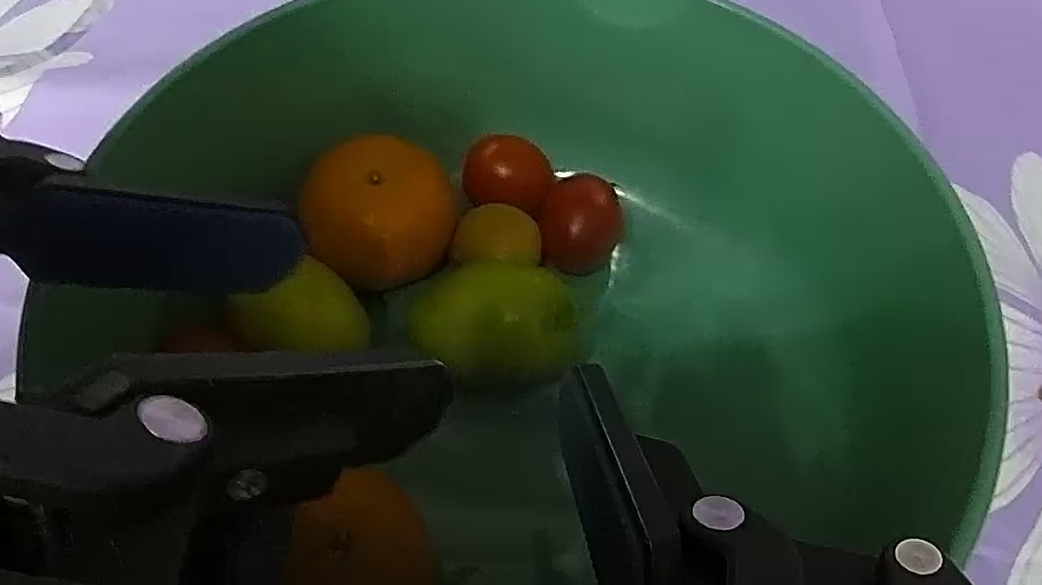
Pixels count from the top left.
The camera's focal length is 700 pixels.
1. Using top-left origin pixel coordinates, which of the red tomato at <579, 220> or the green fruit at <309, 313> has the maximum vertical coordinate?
the green fruit
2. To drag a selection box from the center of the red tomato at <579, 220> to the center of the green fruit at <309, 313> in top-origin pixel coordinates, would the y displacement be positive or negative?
positive
